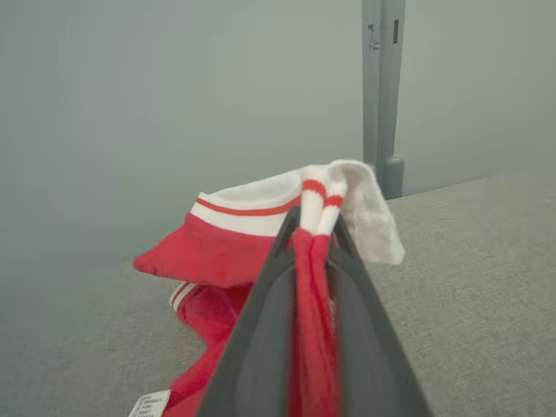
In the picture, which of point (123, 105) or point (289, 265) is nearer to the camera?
point (289, 265)

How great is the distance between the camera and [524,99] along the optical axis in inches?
20.08

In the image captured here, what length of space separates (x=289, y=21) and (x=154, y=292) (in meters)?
0.400

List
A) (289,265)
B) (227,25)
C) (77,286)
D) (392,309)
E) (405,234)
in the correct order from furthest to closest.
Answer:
(227,25)
(77,286)
(405,234)
(392,309)
(289,265)

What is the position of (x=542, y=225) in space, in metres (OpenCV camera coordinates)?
(0.243, 0.016, 0.235)

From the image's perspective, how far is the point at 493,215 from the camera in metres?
0.259

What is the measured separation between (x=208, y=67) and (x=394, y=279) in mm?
404

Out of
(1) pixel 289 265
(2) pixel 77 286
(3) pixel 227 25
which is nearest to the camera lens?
(1) pixel 289 265

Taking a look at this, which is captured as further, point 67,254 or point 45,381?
point 67,254

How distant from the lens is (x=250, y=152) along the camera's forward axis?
53.3 centimetres

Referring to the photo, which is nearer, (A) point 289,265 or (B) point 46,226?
(A) point 289,265

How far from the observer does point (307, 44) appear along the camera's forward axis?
42.7cm

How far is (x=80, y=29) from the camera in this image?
39.8cm

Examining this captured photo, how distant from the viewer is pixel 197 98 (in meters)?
0.467

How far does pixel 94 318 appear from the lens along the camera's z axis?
0.254m

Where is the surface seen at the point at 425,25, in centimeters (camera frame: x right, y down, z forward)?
(23.9, -29.7, 42.5)

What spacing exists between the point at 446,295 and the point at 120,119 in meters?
0.519

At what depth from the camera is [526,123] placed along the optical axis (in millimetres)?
543

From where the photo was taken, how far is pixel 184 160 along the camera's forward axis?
1.752 ft

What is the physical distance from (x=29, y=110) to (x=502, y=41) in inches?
31.25

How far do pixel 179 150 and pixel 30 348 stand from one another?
35.6 cm

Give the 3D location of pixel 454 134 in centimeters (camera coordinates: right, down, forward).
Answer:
(36.5, -15.5, 55.2)

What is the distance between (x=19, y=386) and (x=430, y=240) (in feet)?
1.134
